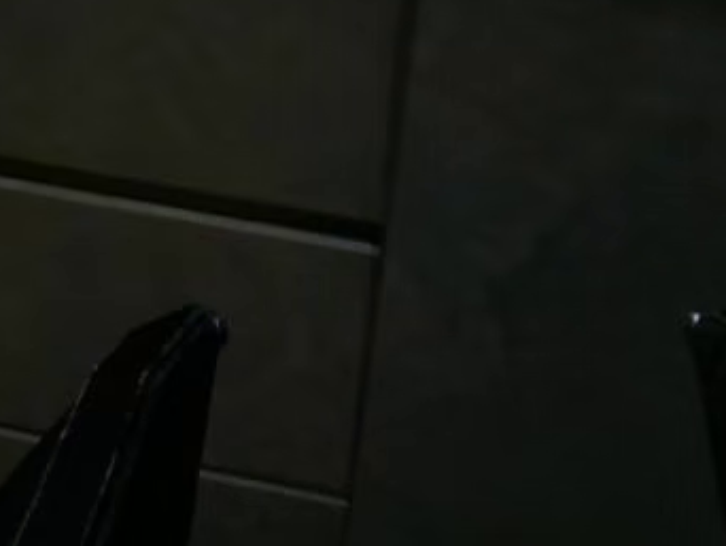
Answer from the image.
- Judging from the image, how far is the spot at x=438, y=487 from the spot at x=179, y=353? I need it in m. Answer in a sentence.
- I get 0.428 m.
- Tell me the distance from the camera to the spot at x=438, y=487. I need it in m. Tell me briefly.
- Roughly 0.499 m.
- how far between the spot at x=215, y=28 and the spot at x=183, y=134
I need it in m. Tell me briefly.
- roughly 0.050 m
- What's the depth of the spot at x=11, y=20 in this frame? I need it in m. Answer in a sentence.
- The spot at x=11, y=20 sits about 0.297 m away.
